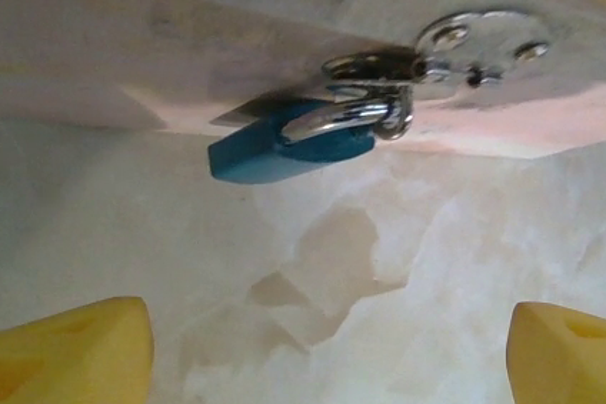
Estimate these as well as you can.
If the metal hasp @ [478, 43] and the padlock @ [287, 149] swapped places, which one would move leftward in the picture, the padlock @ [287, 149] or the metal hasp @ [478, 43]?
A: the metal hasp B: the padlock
A: the metal hasp

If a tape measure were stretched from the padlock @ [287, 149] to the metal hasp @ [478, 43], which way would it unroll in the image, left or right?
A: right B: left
A: right

